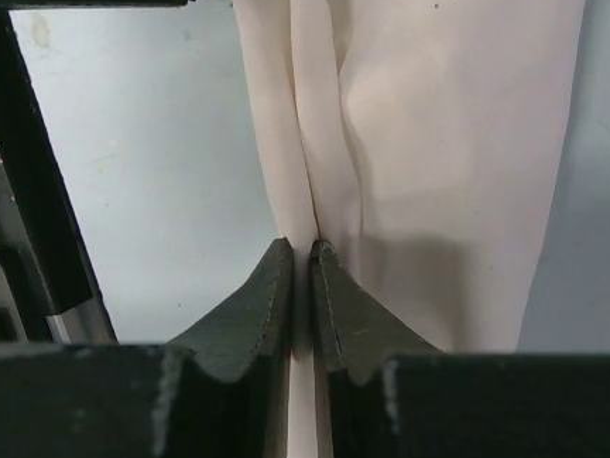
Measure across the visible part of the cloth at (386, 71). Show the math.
Physical span ≈ 7.7 cm
Opposite edges: (242, 45), (567, 105)
Apparent span = sqrt((567 - 242)^2 + (105 - 45)^2) = 330 px
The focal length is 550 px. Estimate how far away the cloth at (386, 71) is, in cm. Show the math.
Depth = focal length * physical span / apparent span = 550 * 7.7 / 330 = 12.8 cm
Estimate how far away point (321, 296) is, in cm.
10.6
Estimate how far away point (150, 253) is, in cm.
20.1
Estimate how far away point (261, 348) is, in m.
0.079
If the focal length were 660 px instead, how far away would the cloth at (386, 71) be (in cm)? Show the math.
Depth = focal length * physical span / apparent span = 660 * 7.7 / 330 = 15.4 cm
